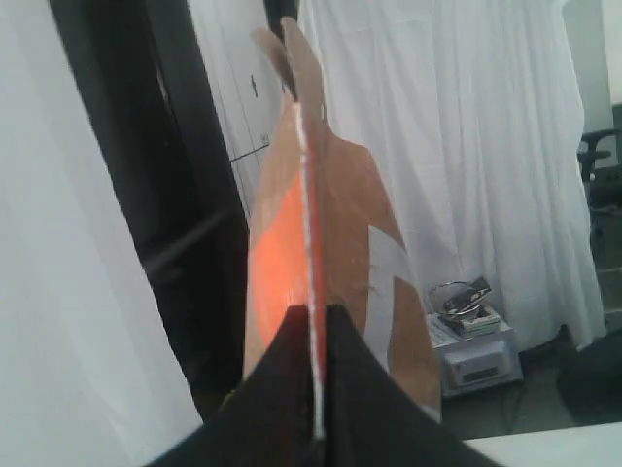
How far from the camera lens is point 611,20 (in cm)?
211.2

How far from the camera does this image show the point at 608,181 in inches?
93.56

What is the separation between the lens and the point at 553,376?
2019 mm

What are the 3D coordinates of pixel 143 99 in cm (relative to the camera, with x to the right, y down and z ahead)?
(-62.9, -42.4, 182.0)

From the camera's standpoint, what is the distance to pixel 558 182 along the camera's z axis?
6.260ft

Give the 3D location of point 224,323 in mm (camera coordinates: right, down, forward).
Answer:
(-410, 541, 2326)

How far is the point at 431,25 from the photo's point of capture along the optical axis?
6.052 ft

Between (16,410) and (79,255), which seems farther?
(79,255)

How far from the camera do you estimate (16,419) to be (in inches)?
20.95

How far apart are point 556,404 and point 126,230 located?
1805 millimetres

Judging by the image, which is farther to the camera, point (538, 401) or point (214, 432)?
point (538, 401)

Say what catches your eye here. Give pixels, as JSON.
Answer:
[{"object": "brown red-labelled pouch", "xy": [283, 253]}]

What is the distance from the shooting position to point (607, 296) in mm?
2295

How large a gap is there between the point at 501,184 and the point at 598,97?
727mm

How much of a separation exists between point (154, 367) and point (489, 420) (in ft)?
5.128

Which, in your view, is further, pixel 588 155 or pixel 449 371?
pixel 588 155

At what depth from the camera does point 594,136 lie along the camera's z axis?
2.254 meters

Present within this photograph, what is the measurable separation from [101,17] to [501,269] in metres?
1.823
